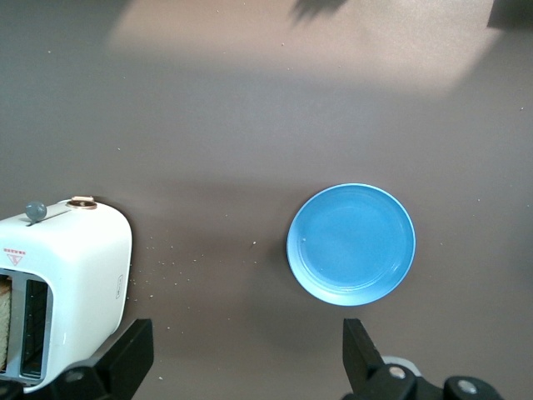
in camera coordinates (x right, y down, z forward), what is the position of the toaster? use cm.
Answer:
(-23.4, 6.2, 36.6)
